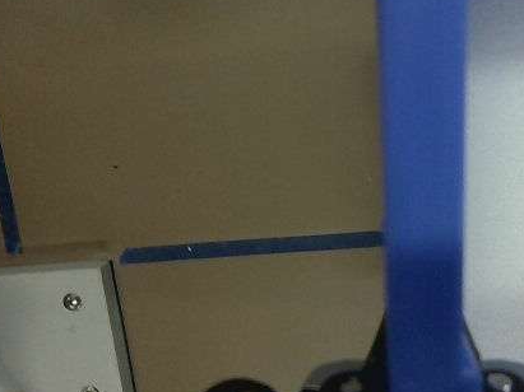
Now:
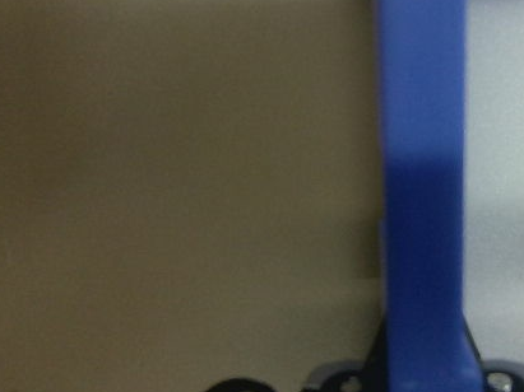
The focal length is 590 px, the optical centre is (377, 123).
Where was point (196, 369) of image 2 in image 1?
[257, 139]
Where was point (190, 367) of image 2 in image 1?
[252, 137]
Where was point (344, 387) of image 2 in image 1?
on the gripper
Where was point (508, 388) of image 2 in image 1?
on the gripper
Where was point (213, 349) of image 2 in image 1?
[270, 120]
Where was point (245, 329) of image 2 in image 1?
[294, 100]
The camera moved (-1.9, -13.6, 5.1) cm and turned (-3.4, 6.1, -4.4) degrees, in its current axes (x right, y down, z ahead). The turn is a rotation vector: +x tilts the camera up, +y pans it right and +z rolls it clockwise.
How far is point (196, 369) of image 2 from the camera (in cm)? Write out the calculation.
Same point in image 1: (257, 139)
Lens distortion: small
With the camera's turn undone = (257, 139) rotated by (3.4, -6.1, 4.4) degrees = (190, 92)
Shift in y = 92 - 369 = -277 px
Pixels from centre = 92 - 123 = -31 px
Depth = (focal length * move down - pixels from centre * move ahead) / shift = (590 * (-13.6) - (-31) * 5.1) / (-277) = (-8024 - (-158.1)) / (-277) = -7865.9 / (-277) = 28.4 cm
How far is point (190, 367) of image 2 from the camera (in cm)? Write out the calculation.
Same point in image 1: (252, 137)
Lens distortion: small
With the camera's turn undone = (252, 137) rotated by (3.4, -6.1, 4.4) degrees = (185, 89)
Shift in y = 89 - 367 = -278 px
Pixels from centre = 89 - 123 = -34 px
Depth = (focal length * move down - pixels from centre * move ahead) / shift = (590 * (-13.6) - (-34) * 5.1) / (-278) = (-8024 - (-173.4)) / (-278) = -7850.6 / (-278) = 28.2 cm
